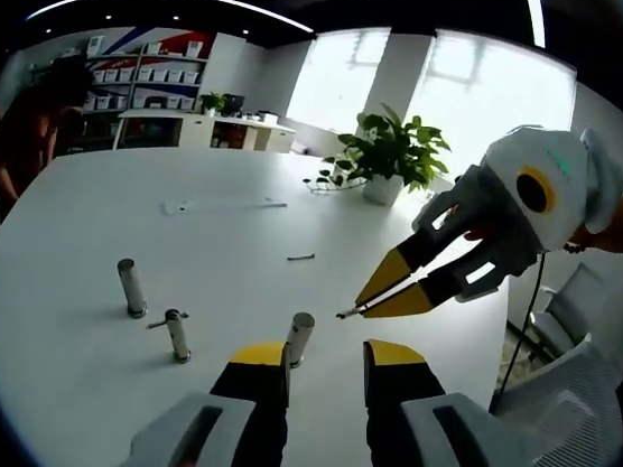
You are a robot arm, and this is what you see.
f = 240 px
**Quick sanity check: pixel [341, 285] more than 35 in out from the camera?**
No

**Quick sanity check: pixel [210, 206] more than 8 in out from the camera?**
Yes

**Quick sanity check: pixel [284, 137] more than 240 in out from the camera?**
No

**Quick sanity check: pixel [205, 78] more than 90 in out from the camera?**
Yes

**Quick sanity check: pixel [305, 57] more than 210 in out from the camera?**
No

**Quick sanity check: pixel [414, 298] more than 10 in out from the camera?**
No

